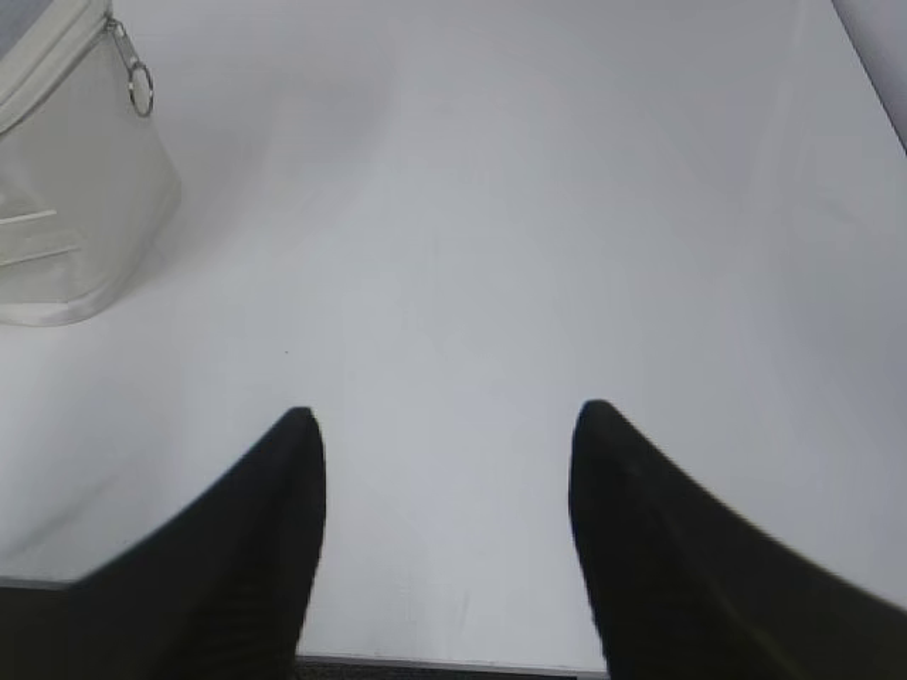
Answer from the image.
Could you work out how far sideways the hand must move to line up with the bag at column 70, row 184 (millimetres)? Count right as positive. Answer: -189
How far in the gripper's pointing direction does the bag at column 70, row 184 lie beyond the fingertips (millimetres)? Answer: 259
